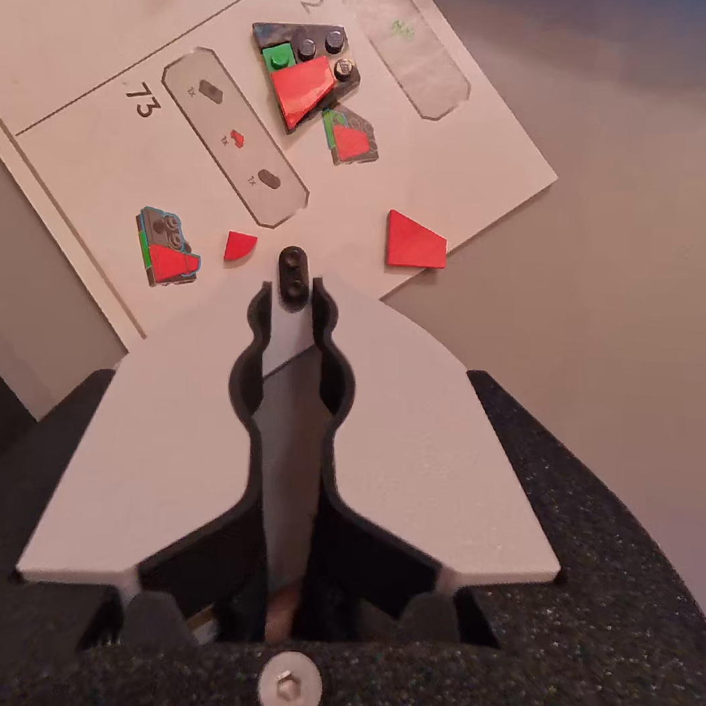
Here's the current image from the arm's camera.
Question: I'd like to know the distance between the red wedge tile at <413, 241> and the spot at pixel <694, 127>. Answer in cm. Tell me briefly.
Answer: Roughly 9 centimeters.

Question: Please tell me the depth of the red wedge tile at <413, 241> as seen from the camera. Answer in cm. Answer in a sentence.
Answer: I'd estimate 15 centimeters.

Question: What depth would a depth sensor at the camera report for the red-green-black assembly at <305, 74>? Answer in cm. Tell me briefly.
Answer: Approximately 14 centimeters.

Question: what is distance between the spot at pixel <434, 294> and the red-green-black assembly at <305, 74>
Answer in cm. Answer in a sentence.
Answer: I'd say 7 centimeters.

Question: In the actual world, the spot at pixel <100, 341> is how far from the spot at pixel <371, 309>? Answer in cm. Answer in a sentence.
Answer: It comes to 8 centimeters.

